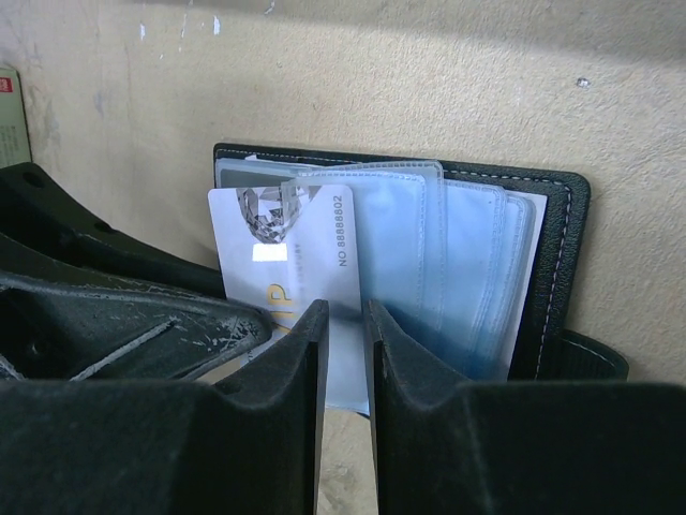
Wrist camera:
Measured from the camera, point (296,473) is 2.7 inches away.
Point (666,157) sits 3.5 inches from the camera.
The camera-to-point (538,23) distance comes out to 3.9 inches.
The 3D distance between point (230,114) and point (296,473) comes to 6.4 inches.
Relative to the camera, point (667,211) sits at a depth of 3.6 inches.
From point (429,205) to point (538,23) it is 2.1 inches.
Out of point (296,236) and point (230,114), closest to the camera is point (296,236).
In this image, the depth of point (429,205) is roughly 4.9 inches.
